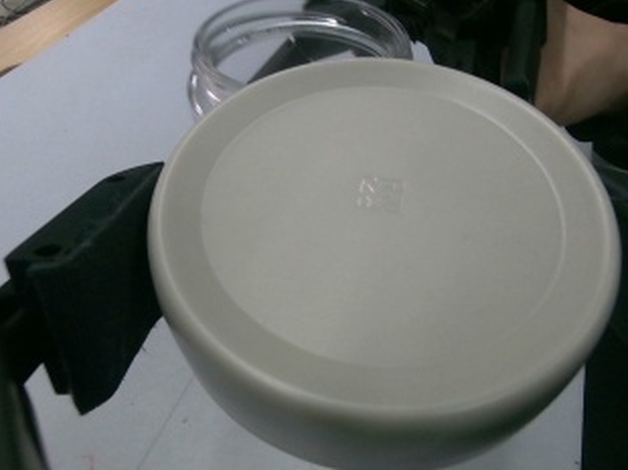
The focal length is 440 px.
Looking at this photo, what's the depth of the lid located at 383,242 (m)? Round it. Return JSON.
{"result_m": 0.07}

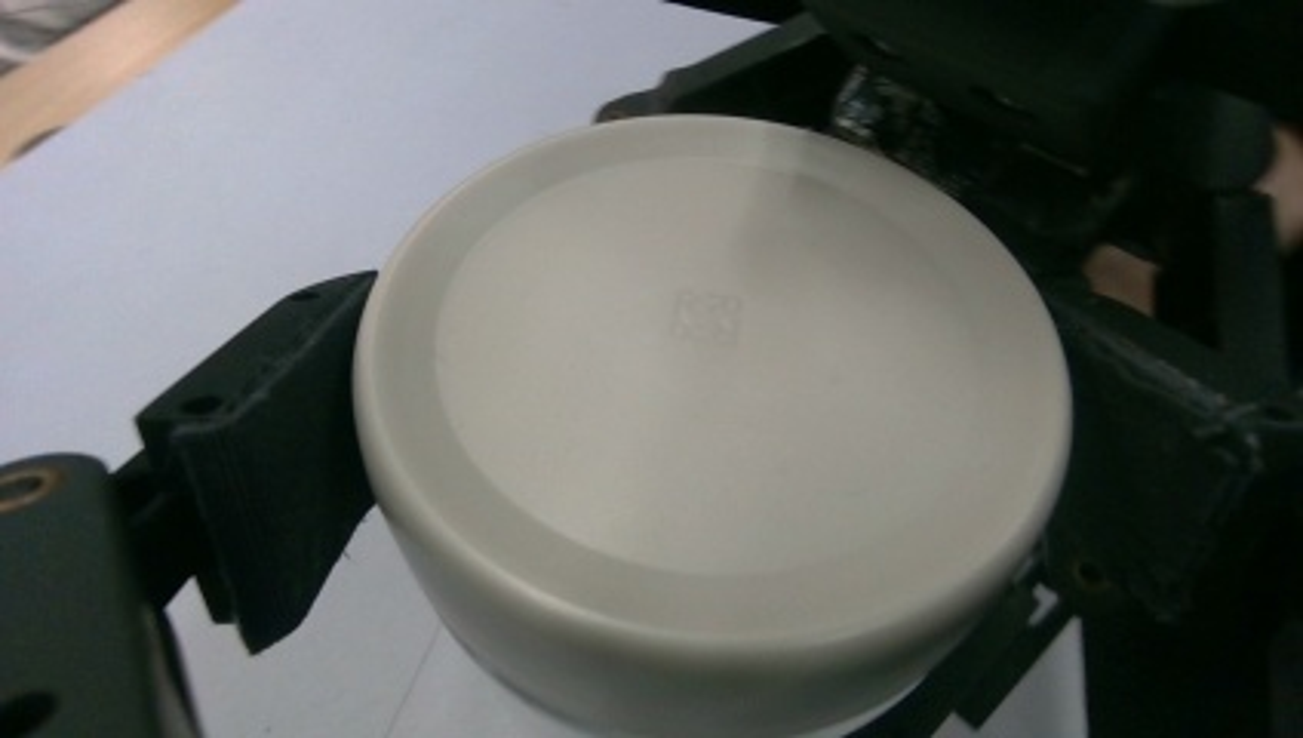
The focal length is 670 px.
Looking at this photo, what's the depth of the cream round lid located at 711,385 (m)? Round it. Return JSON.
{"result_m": 0.07}

